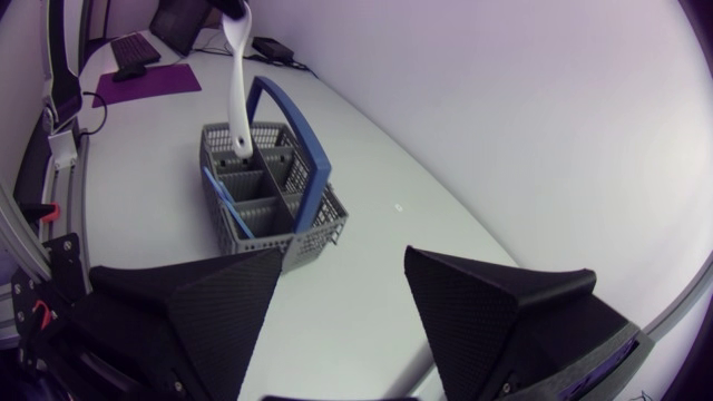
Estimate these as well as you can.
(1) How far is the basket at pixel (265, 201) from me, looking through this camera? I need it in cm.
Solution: Around 29.9 centimetres.
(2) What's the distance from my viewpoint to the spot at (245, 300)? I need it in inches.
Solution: The depth is 2.8 inches.
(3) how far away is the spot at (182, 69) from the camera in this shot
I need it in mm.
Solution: It's 667 millimetres away.
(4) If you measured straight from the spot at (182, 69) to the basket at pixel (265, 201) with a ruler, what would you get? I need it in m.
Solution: It comes to 0.728 metres.
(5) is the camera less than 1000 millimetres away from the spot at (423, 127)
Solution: yes
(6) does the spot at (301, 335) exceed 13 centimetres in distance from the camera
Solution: yes
